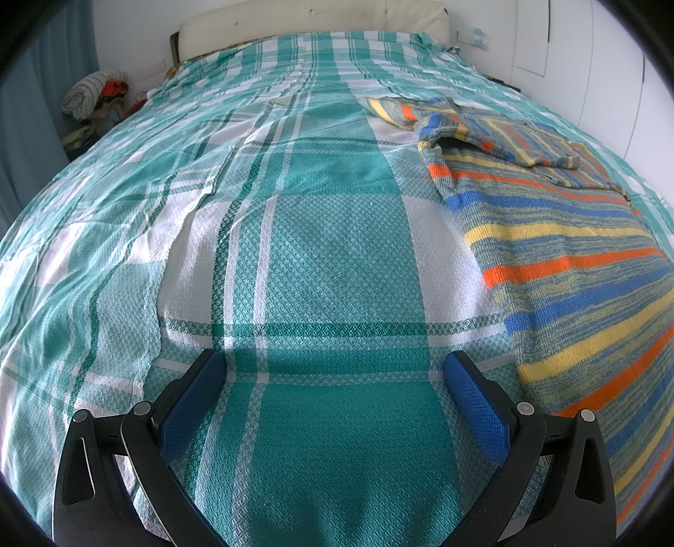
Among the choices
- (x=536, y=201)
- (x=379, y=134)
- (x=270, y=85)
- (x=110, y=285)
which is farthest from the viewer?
(x=270, y=85)

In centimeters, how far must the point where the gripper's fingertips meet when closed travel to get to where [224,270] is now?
7.1

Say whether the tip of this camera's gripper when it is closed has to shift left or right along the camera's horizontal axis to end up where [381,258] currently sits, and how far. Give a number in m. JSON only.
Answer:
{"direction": "right", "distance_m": 0.026}

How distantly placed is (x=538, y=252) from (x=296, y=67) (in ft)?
3.701

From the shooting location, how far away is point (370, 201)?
0.541 ft

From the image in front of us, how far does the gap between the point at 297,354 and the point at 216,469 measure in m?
0.062

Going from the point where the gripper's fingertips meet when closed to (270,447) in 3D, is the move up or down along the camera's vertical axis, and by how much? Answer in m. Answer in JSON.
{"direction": "down", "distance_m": 0.030}

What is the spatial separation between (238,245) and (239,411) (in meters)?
0.091

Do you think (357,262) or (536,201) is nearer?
(357,262)

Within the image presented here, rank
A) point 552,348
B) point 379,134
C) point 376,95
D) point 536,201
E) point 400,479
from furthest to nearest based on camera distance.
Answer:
point 376,95 → point 379,134 → point 536,201 → point 552,348 → point 400,479

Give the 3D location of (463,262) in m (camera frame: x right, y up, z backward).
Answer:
(0.073, 0.009, -0.135)

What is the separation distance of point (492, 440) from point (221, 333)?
11.9cm

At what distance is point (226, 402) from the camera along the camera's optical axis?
3.79 inches

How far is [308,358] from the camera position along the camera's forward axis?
0.109m

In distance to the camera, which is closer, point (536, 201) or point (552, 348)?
point (552, 348)

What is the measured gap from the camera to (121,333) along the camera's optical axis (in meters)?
0.108

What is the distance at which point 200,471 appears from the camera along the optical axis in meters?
0.073

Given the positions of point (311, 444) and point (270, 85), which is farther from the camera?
point (270, 85)

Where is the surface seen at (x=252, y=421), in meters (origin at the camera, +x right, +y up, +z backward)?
(-0.033, -0.058, -0.091)

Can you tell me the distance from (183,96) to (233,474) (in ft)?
4.526

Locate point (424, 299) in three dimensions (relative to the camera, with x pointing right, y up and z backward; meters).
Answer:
(0.044, -0.010, -0.121)

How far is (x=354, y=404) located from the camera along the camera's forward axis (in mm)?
97

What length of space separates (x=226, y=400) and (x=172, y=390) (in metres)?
0.029

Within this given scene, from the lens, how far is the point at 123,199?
20.2 centimetres

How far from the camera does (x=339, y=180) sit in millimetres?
181

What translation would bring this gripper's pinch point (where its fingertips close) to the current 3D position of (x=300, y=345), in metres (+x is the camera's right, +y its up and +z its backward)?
(-0.014, 0.005, 0.019)

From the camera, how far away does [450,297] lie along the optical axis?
121mm
